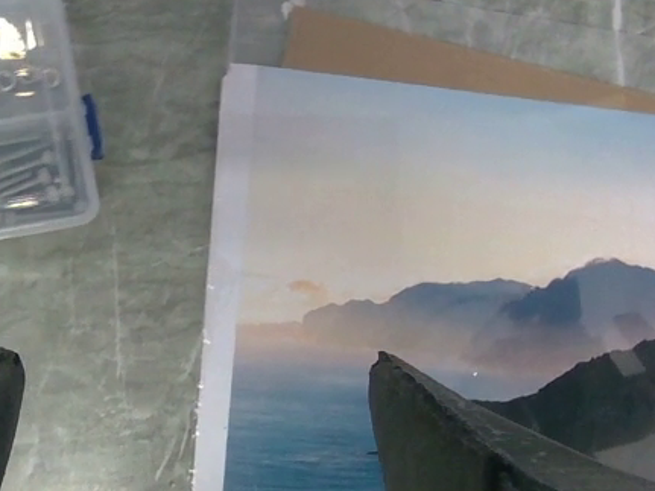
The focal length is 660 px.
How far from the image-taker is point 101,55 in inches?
12.59

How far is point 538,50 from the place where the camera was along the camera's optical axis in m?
0.394

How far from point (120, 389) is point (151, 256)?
2.81 inches

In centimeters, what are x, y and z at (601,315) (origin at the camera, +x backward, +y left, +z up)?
(-40.5, -15.5, -4.1)

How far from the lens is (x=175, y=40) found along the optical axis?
13.05 inches

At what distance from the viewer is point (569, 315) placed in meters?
0.399

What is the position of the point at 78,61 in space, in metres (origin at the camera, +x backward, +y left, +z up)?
(-0.316, 0.124, 0.092)

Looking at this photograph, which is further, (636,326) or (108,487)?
(636,326)

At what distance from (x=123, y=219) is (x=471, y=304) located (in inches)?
7.72

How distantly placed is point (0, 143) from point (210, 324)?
136mm

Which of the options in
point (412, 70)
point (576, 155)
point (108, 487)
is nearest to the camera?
point (108, 487)

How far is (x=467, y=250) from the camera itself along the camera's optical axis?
1.244ft

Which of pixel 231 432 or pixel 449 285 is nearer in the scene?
pixel 231 432

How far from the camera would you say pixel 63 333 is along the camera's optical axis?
315 mm

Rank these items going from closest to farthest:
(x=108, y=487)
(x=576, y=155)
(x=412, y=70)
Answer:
1. (x=108, y=487)
2. (x=412, y=70)
3. (x=576, y=155)

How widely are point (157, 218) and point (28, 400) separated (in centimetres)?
11.4

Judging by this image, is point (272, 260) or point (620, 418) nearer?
point (272, 260)

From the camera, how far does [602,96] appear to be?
40.3 centimetres

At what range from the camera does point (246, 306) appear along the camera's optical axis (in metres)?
0.343

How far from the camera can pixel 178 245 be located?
0.333 metres

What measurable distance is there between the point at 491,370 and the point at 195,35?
24.3 cm

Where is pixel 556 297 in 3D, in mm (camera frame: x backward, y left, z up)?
(-396, -128, -30)

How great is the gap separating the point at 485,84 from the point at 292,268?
5.79 inches
